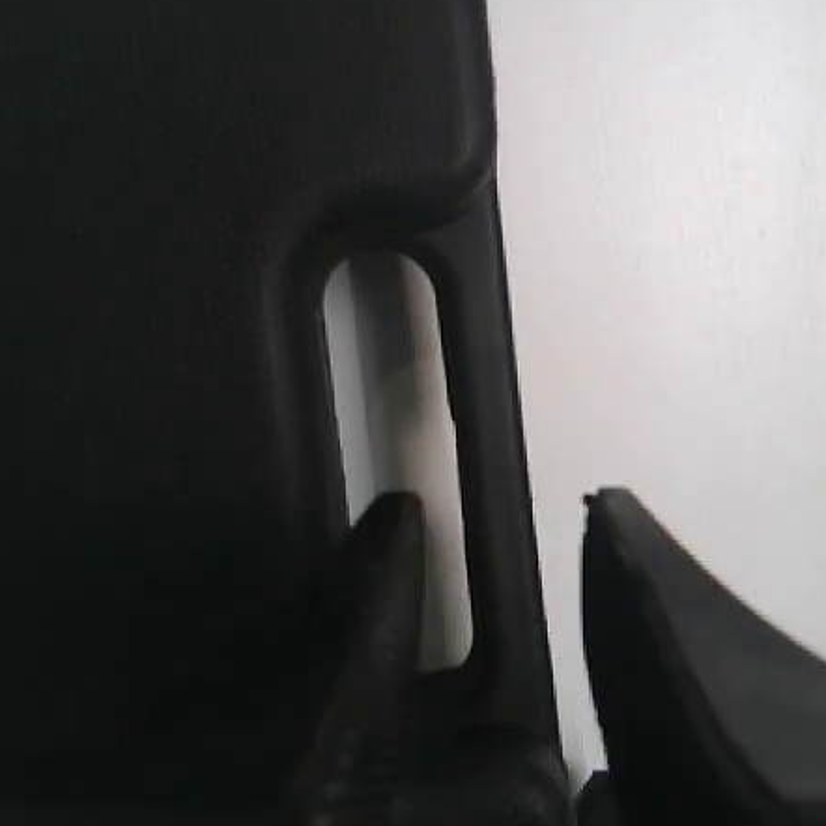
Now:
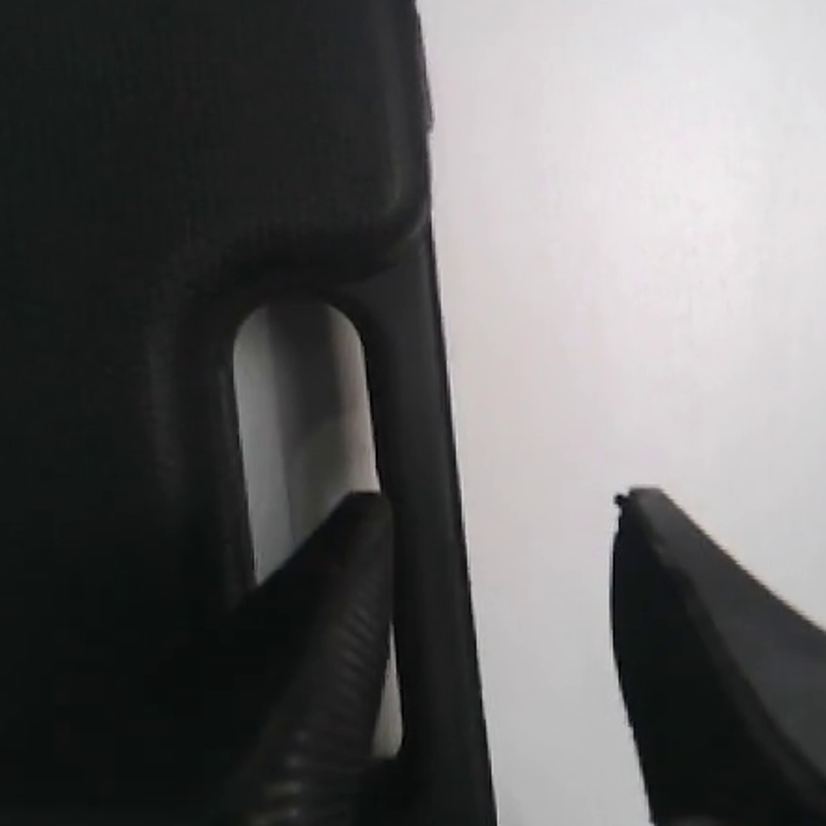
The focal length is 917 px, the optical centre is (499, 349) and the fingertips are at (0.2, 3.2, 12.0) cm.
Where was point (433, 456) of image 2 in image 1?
[498, 380]
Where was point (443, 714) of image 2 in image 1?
[507, 616]
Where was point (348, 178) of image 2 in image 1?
[425, 137]
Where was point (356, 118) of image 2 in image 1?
[432, 83]
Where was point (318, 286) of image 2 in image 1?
[397, 237]
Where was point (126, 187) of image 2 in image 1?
[235, 152]
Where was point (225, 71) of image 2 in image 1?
[318, 46]
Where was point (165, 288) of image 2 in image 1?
[267, 247]
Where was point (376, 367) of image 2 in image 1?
[448, 309]
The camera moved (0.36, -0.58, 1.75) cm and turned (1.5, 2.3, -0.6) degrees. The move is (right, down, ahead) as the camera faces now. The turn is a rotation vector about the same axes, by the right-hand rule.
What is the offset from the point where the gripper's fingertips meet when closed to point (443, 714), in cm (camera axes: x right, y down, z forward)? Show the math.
Match in image 1: (507, 616)
Lens distortion: small
Without the rotation = (507, 616) rotated by (-1.5, -2.3, 0.6) degrees = (467, 642)
Parallax in y = 642 - 714 = -72 px
Pixels from centre = 642 - 349 = 293 px
Depth = (focal length × move down - pixels from centre × move ahead) / parallax = (917 × (-0.58) - 293 × 1.75) / (-72) = (-531.86 - 512.75) / (-72) = -1044.61 / (-72) = 14.5 cm
Right of the camera = (x - centre x) × depth / focal length = (443 - 499) × 14.5 / 917 = -0.9 cm
Down from the camera = (y - centre y) × depth / focal length = (714 - 349) × 14.5 / 917 = 5.8 cm
Offset = (right, down, depth) - fingertips = (-0.9, 5.8, 14.5) - (0.2, 3.2, 12.0) = (-1.1, 2.6, 2.5) cm
Between the fingers? no
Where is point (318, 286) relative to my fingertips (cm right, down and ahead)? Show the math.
Match in image 1: (397, 237)
Lens distortion: small
Without the rotation = (397, 237) rotated by (-1.5, -2.3, 0.6) degrees = (361, 260)
Parallax in x = 361 - 318 = 43 px
Pixels from centre = 361 - 499 = -138 px
Depth = (focal length × move right - pixels from centre × move ahead) / parallax = (917 × 0.36 - (-138) × 1.75) / 43 = (330.12 - (-241.5)) / 43 = 571.62 / 43 = 13.3 cm
Right of the camera = (x - centre x) × depth / focal length = (318 - 499) × 13.3 / 917 = -2.6 cm
Down from the camera = (y - centre y) × depth / focal length = (286 - 349) × 13.3 / 917 = -0.9 cm
Offset = (right, down, depth) - fingertips = (-2.6, -0.9, 13.3) - (0.2, 3.2, 12.0) = (-2.8, -4.1, 1.3) cm
Between the fingers? no
